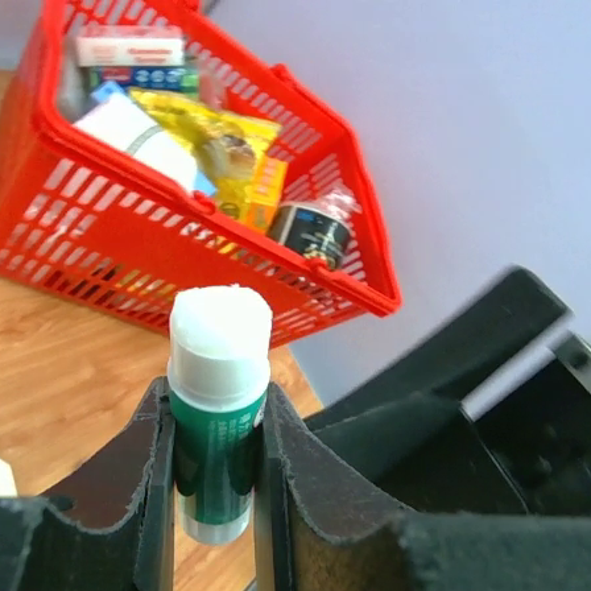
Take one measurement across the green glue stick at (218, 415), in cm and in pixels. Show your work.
Actual size ≈ 1.7 cm
Edge pixels: (173, 414), (260, 416)
Size in the image = √((260 - 173)² + (416 - 414)²) = 87 px
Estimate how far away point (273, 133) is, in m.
0.651
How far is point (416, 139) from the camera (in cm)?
76.5
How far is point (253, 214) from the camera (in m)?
0.691
